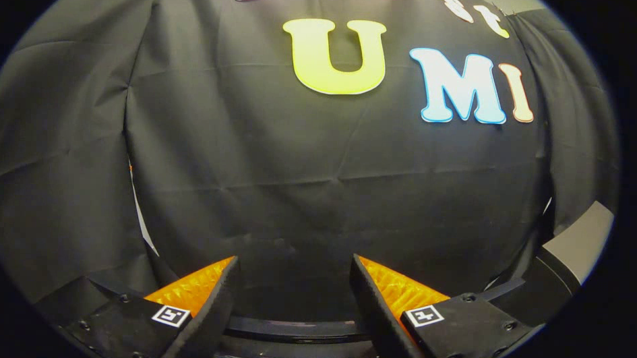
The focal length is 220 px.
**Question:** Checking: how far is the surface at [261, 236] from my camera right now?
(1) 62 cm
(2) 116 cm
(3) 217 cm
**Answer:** (1) 62 cm

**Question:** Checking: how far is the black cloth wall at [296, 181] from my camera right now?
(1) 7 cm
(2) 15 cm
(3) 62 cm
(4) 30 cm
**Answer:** (3) 62 cm

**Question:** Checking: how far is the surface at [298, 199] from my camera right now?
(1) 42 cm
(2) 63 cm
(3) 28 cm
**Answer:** (2) 63 cm

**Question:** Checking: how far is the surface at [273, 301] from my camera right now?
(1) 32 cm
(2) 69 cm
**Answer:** (2) 69 cm

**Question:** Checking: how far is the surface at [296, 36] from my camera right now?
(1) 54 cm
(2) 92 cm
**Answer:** (1) 54 cm

